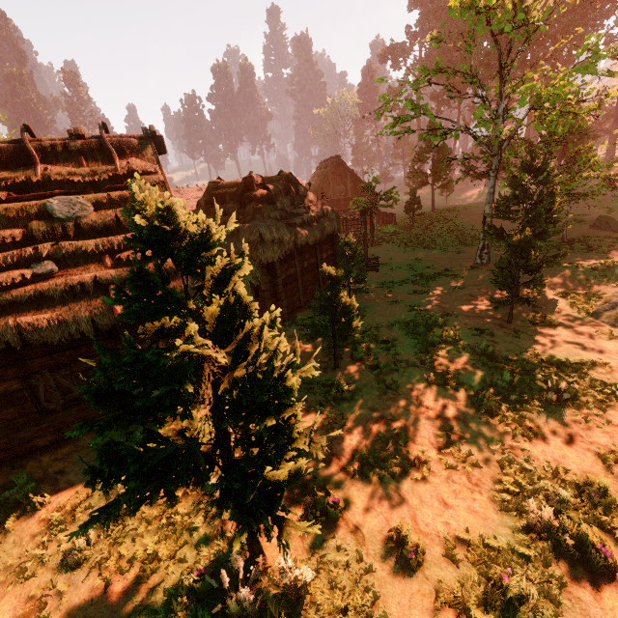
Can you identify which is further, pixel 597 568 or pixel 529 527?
pixel 529 527

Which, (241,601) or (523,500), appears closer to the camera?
(241,601)

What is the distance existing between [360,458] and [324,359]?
4468 millimetres

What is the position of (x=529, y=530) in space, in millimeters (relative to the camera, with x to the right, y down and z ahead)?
(3913, 3931, 5480)

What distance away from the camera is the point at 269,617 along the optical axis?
175 inches

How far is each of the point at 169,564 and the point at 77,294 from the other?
20.7 feet

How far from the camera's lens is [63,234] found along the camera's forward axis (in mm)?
8320

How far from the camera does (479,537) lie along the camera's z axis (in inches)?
213

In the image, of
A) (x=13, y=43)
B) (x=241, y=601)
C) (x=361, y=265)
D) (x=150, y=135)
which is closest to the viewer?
(x=241, y=601)

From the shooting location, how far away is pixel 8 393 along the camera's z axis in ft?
25.0

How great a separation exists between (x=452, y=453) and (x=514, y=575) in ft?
8.37

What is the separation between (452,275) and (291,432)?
1669 centimetres

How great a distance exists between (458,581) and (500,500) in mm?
1880

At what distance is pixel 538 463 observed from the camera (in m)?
6.64

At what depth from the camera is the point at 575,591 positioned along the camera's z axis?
4.63m

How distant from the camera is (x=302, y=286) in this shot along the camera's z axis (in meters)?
16.0

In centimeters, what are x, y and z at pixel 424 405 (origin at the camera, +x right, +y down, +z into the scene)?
(326, 271, 873)

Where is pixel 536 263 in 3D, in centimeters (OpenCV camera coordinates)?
(829, -167, 1127)

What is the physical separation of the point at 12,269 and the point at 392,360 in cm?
1109

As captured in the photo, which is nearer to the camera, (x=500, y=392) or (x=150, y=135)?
(x=500, y=392)

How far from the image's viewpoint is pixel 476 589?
15.8 feet

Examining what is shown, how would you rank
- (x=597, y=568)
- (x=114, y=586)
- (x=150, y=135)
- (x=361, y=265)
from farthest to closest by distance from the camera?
1. (x=361, y=265)
2. (x=150, y=135)
3. (x=114, y=586)
4. (x=597, y=568)

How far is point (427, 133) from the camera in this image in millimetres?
19656
